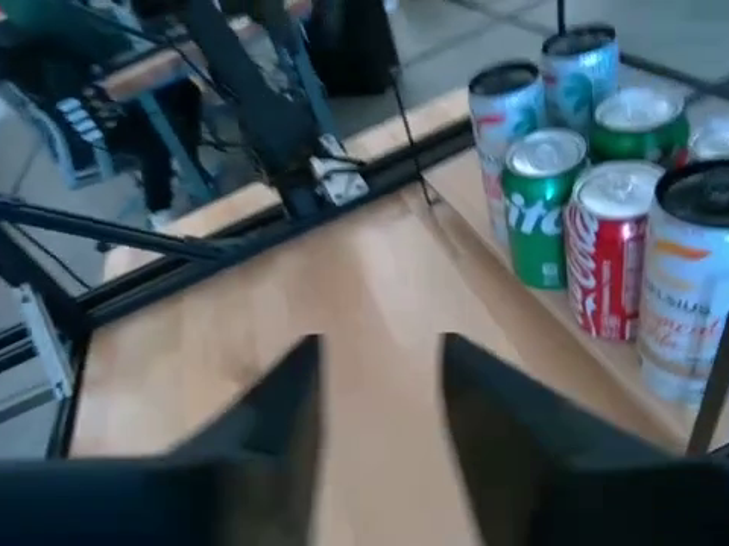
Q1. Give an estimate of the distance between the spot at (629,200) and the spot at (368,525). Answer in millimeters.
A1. 294 millimetres

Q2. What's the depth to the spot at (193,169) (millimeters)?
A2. 2017 millimetres

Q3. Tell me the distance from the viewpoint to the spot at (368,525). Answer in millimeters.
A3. 381 millimetres

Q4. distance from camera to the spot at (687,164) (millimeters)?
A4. 267 millimetres

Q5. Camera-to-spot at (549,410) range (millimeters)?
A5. 72 millimetres

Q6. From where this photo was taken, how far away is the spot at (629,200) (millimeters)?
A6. 305 millimetres

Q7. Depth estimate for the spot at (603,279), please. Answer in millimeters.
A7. 333 millimetres

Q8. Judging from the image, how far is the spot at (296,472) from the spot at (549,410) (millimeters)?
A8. 37 millimetres

